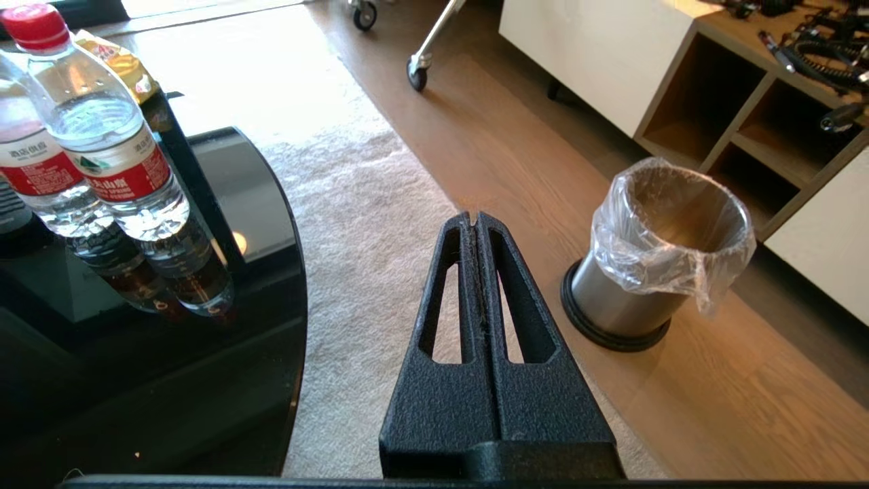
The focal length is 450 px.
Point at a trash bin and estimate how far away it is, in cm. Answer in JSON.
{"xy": [671, 252], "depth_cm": 64.7}
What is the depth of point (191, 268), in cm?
42.6
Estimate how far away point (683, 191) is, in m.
0.784
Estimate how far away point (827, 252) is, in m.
0.837
